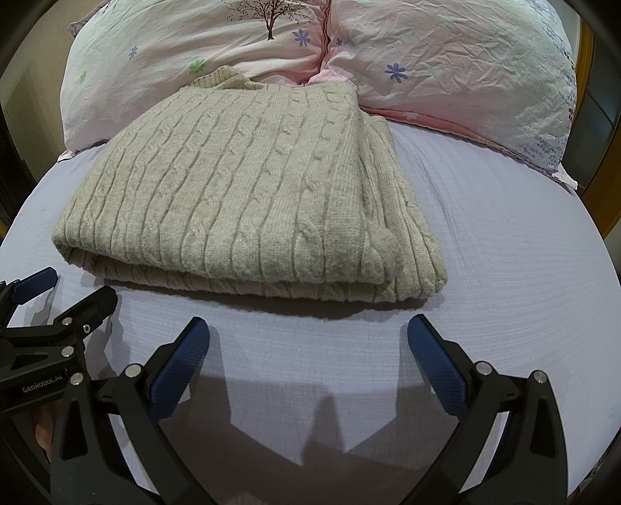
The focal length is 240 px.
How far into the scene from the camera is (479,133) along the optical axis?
245 mm

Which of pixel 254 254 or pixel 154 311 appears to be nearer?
pixel 254 254

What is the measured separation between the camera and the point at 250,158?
117 millimetres

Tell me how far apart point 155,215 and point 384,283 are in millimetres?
115

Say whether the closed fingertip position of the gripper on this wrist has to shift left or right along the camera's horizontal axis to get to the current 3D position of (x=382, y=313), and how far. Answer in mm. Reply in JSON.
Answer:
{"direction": "right", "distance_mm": 37}

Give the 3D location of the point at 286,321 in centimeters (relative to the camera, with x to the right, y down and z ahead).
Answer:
(-1.1, 3.3, 11.5)

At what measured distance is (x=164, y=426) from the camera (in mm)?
78

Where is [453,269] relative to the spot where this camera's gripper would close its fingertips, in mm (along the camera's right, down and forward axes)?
(91, -27, 4)

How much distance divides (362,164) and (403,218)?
1.71 inches

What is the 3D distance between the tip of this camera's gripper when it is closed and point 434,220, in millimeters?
114

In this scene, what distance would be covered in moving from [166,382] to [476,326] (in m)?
0.15

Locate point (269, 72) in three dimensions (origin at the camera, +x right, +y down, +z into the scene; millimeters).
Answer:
(-45, -206, 212)

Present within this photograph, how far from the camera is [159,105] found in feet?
0.52

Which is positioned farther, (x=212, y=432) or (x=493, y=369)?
(x=212, y=432)

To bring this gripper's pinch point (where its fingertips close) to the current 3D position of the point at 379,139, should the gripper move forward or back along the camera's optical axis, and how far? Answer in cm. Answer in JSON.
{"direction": "forward", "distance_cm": 3.3}

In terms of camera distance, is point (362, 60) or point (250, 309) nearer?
point (250, 309)

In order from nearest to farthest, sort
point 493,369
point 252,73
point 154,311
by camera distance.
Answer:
point 493,369
point 154,311
point 252,73

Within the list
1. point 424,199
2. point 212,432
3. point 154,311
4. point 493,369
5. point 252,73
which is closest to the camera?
point 493,369

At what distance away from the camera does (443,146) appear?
0.23m

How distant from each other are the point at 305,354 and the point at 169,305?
0.08 meters

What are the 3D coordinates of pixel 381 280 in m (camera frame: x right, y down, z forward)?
(0.030, 0.011, 0.097)

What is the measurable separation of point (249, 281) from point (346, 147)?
0.08 metres

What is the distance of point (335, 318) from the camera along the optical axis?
11.6 cm

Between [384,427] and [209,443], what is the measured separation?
3.18 inches

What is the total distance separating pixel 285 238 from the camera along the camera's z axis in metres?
0.09

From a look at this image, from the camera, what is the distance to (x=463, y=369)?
6.2cm

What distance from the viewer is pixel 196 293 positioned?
12.2cm
